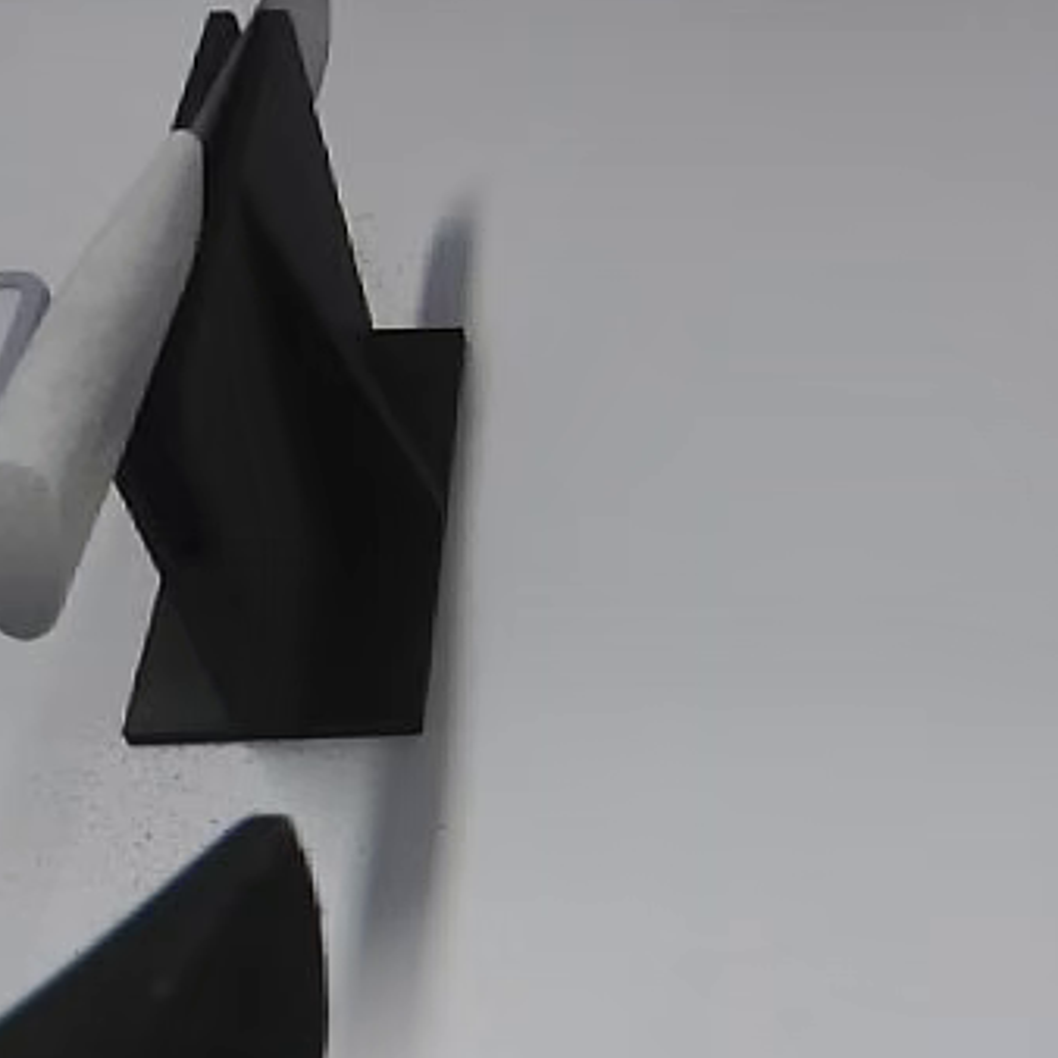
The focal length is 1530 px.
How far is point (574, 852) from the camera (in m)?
0.380
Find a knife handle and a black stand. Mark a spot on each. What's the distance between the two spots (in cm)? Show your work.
Knife handle: pixel (57, 433), depth ≈ 26.9 cm
Black stand: pixel (286, 461), depth ≈ 38.5 cm
Gap in the image plane ≈ 0.8 cm
Depth gap = 38.5 - 26.9 = 11.6 cm
Distance = √(gap in the image plane² + depth gap²) = √(0.8² + 11.6²) = 11.6 cm
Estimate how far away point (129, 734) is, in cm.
39.9
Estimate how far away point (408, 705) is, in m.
0.405
